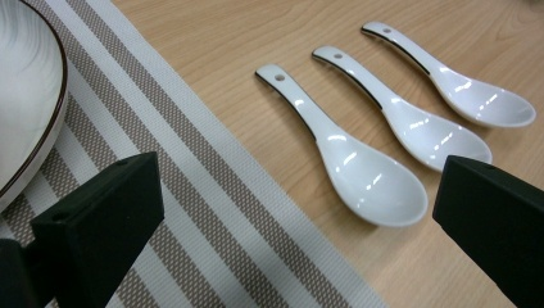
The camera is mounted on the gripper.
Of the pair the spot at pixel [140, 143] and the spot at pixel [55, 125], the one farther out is the spot at pixel [140, 143].
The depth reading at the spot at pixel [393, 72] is 21.4 cm.
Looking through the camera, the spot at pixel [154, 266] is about 13.4 cm away.
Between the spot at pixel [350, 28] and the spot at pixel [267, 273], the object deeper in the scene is the spot at pixel [350, 28].
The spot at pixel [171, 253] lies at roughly 13.7 cm from the camera.
